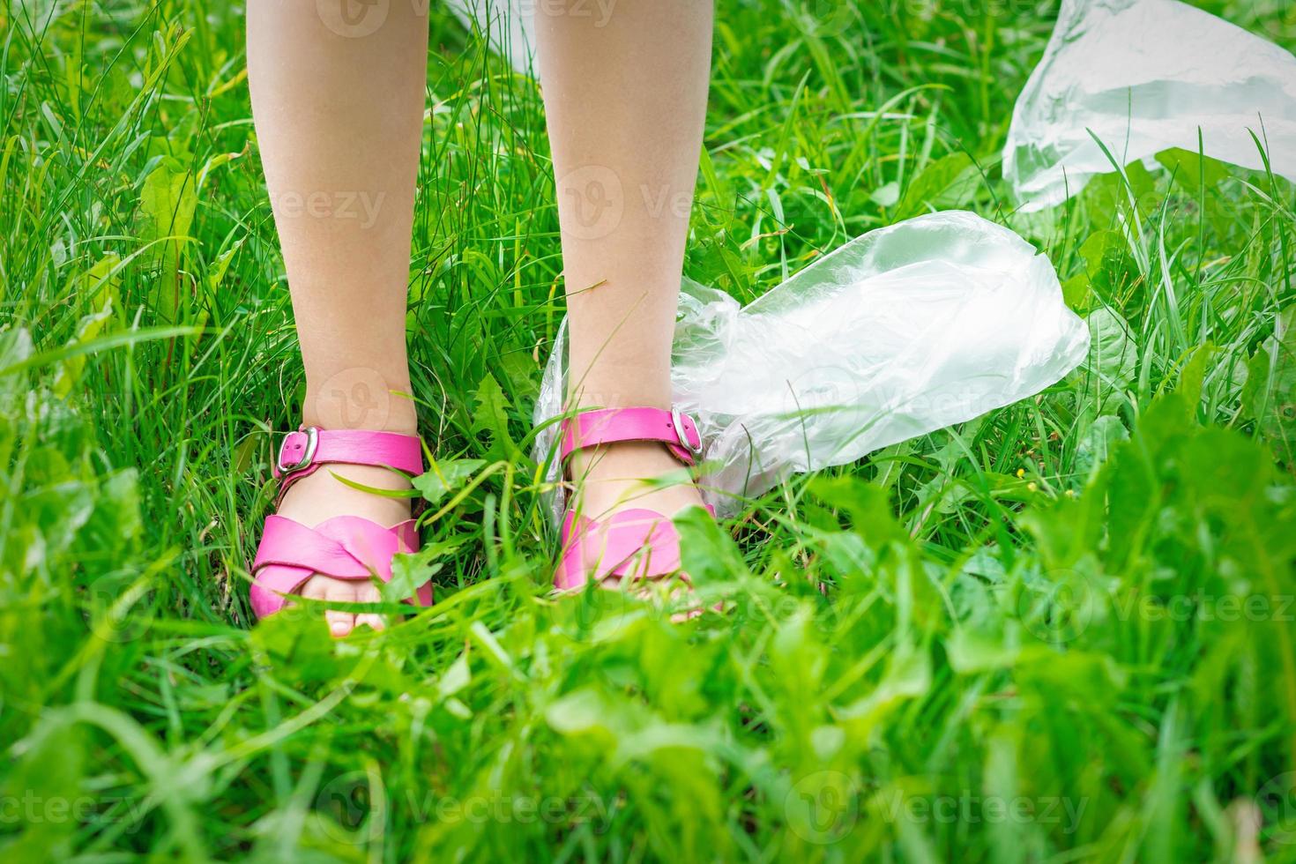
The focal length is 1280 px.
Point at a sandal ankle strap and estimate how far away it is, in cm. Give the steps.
Position in the image: (344, 452)
Endpoints: (275, 456), (421, 447)
Apparent size = sqrt((421 - 275)^2 + (456 - 447)^2) = 146 px
Real size ≈ 6.8 cm
Depth = focal length * real size / apparent size = 1280 * 6.8 / 146 = 59.6 cm
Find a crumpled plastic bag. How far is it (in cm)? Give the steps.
Position in the image: (858, 351)
Endpoints: (535, 449), (1061, 289)
Apparent size = sqrt((1061 - 535)^2 + (449 - 289)^2) = 550 px
Real size ≈ 28.3 cm
Depth = focal length * real size / apparent size = 1280 * 28.3 / 550 = 65.9 cm
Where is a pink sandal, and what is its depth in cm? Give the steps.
Position in the image: (339, 532)
Endpoints: (264, 617), (385, 433)
Apparent size = sqrt((385 - 264)^2 + (617 - 433)^2) = 220 px
Real size ≈ 9.8 cm
Depth = focal length * real size / apparent size = 1280 * 9.8 / 220 = 57.0 cm
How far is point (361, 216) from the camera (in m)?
0.57
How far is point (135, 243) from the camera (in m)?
0.64
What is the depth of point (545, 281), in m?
0.74
